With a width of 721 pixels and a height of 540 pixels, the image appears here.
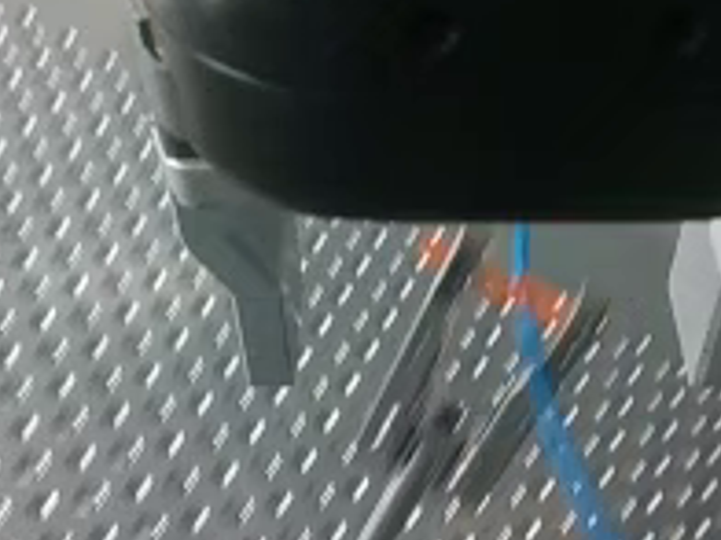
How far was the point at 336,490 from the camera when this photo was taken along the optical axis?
36.9 centimetres

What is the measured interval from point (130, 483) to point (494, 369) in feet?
0.50

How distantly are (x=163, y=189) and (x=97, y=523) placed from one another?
0.15 metres

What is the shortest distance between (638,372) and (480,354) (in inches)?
2.89

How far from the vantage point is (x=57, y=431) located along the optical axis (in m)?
0.35

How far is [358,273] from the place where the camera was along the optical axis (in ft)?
1.47

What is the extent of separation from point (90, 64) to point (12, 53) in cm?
3.1

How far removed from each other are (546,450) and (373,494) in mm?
75

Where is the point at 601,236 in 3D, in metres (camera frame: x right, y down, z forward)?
(0.112, -0.015, 0.515)

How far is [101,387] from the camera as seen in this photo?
0.37 metres

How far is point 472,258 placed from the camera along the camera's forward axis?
21.5 centimetres

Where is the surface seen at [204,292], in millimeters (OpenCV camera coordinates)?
(-57, 8, 413)

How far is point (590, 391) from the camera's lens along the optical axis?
44.0cm

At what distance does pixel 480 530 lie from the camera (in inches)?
14.80

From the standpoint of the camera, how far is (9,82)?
46.4cm

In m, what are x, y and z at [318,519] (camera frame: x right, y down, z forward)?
(-0.014, 0.081, 0.359)

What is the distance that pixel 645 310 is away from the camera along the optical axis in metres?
0.49

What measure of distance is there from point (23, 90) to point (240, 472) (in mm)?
195

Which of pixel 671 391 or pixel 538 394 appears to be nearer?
pixel 538 394
